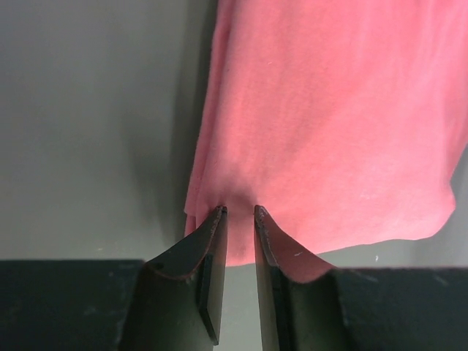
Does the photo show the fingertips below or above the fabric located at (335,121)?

below

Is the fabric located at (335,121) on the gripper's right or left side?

right

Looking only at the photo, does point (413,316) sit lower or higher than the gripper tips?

lower

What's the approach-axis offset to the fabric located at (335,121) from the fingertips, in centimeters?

5.3

